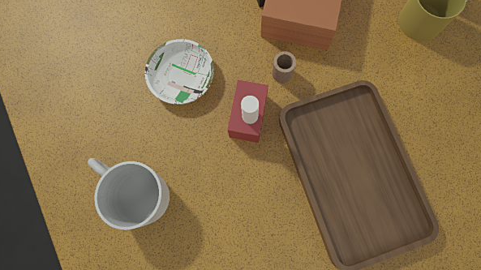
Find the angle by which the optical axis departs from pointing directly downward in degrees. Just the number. 12
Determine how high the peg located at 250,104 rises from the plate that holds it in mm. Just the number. 60
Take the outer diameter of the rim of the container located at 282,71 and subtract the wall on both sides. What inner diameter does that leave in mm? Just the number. 23
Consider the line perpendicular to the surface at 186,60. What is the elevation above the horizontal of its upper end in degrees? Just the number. 68
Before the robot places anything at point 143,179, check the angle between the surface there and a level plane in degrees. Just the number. 0
